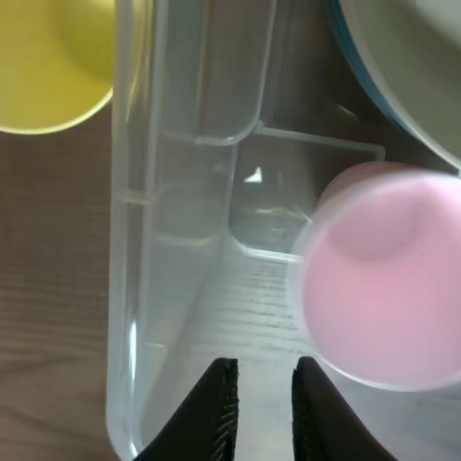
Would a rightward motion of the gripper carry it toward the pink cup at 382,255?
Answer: yep
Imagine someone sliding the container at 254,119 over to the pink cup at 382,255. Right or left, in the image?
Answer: right
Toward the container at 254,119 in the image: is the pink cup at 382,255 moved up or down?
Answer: up
